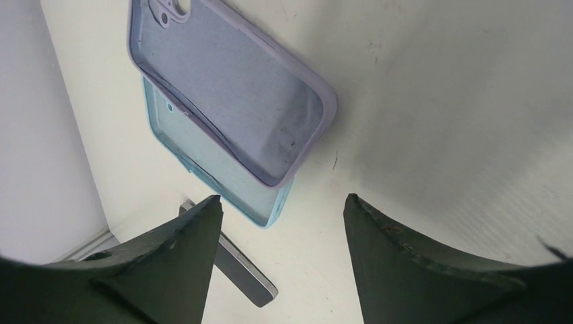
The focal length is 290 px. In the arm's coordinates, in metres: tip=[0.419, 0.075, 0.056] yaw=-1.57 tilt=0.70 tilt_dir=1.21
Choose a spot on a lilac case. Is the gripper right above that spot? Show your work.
Lilac case: at (259, 102)
Where the gripper would land: (323, 164)
Offset right in the image ≈ -0.045 m
Offset up in the image ≈ 0.028 m
Image right, in the arm's axes = (cos(yaw), sin(yaw)) = (cos(-1.57), sin(-1.57)) = (0.001, -1.000)
Image up, in the arm's axes = (-sin(yaw), cos(yaw)) = (1.000, 0.001)
Move = offset right × image right + offset up × image up = -0.045 × (0.001, -1.000) + 0.028 × (1.000, 0.001) = (0.028, 0.045) m
Goal = tip + move = (0.419, 0.075) + (0.028, 0.045) = (0.447, 0.120) m
Length of the move = √(0.028² + 0.045²) = 0.053 m
Lined up (within 0.02 m)? 0.053 ≥ 0.02, so no
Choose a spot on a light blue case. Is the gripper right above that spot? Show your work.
Light blue case: at (257, 199)
Where the gripper would land: (323, 164)
Offset right in the image ≈ -0.052 m
Offset up in the image ≈ -0.055 m
Image right, in the arm's axes = (cos(yaw), sin(yaw)) = (cos(-1.57), sin(-1.57)) = (0.001, -1.000)
Image up, in the arm's axes = (-sin(yaw), cos(yaw)) = (1.000, 0.001)
Move = offset right × image right + offset up × image up = -0.052 × (0.001, -1.000) + (-0.055) × (1.000, 0.001) = (-0.055, 0.052) m
Goal = tip + move = (0.419, 0.075) + (-0.055, 0.052) = (0.364, 0.127) m
Length of the move = √((-0.055)² + 0.052²) = 0.076 m
Lined up (within 0.02 m)? 0.076 ≥ 0.02, so no
